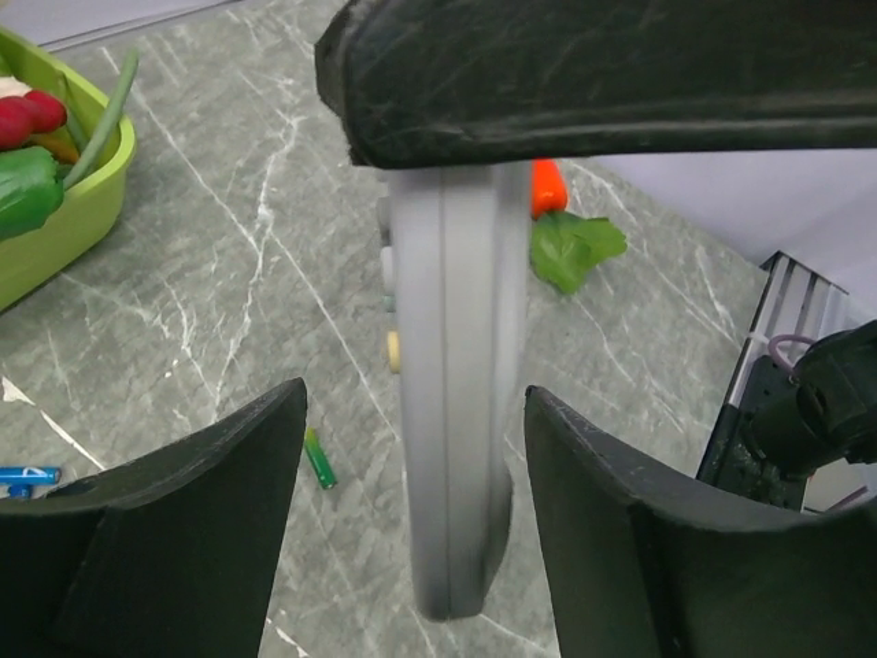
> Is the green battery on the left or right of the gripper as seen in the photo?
left
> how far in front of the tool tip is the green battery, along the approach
about 8.0 centimetres
